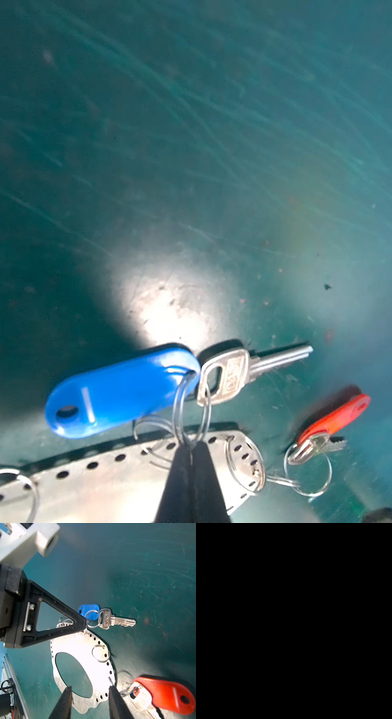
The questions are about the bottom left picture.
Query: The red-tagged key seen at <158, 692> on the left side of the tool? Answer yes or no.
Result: No.
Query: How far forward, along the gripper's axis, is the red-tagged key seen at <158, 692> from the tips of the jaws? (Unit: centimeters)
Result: 0.7
